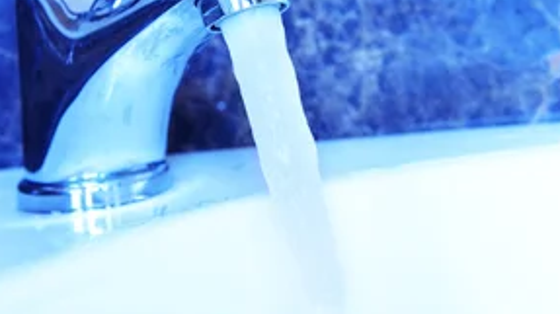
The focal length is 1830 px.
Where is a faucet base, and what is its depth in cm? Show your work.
Location: (94, 190)
Endpoints: (18, 201), (170, 178)
Apparent size = √((170 - 18)² + (201 - 178)²) = 154 px
Actual size ≈ 5.0 cm
Depth = focal length · actual size / apparent size = 1830 · 5.0 / 154 = 59.4 cm
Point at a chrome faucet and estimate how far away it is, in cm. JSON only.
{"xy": [112, 0], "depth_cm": 58.7}
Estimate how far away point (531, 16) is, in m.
0.66
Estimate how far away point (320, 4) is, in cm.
66.0
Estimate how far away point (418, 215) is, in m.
0.59
